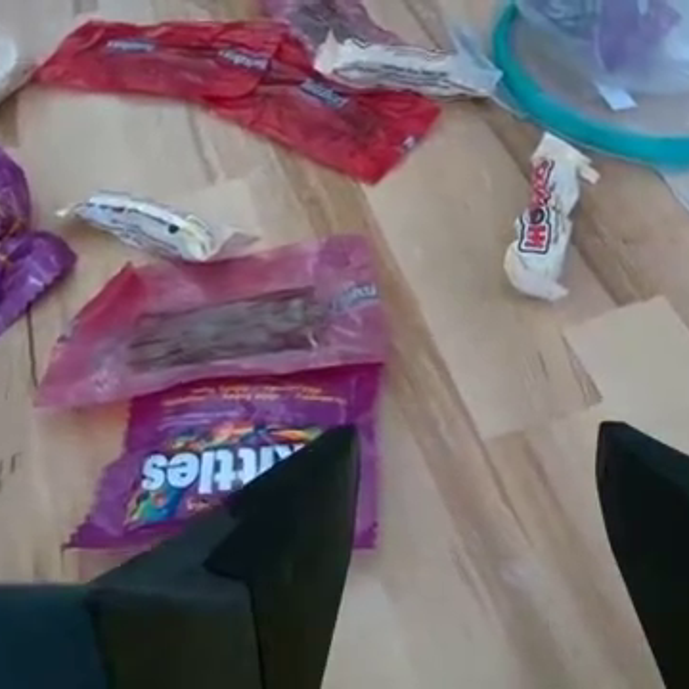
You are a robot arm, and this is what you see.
Suppose something hits the red candy packet seen at (263, 314) on the side opposite the pale wrapper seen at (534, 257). Does the red candy packet seen at (263, 314) move left or right in the image?
Answer:
Right.
Is the left half of the image free of the pale wrapper?
Answer:
Yes.
